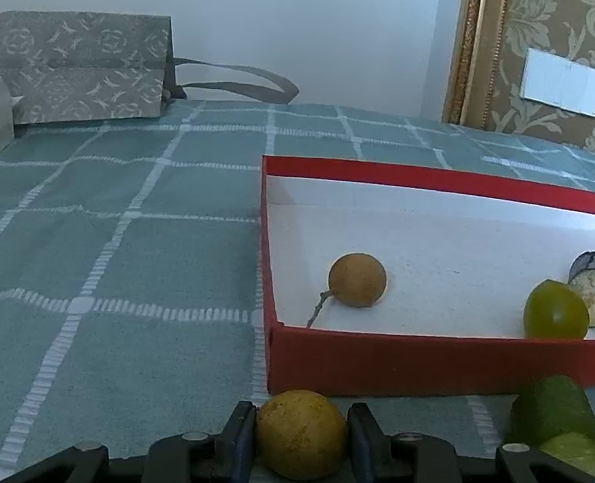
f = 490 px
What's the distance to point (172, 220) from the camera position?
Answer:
Roughly 305 mm from the viewpoint.
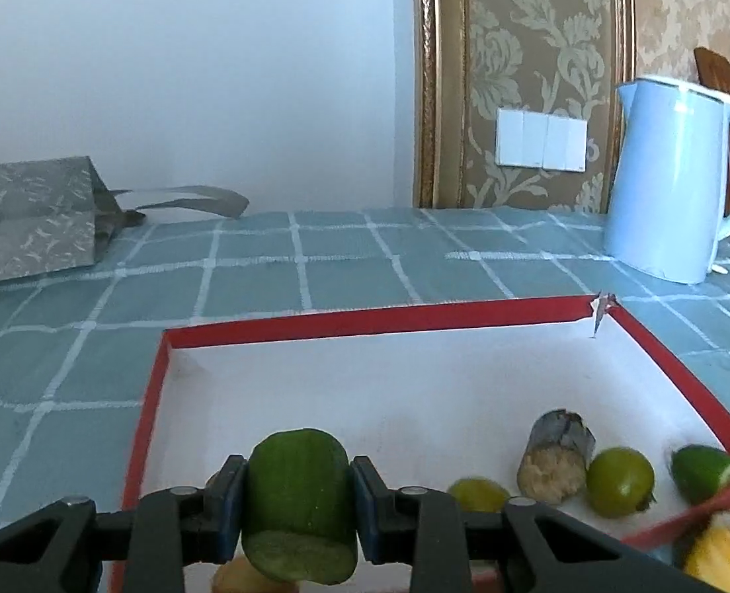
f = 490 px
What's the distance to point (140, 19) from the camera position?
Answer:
Roughly 611 mm from the viewpoint.
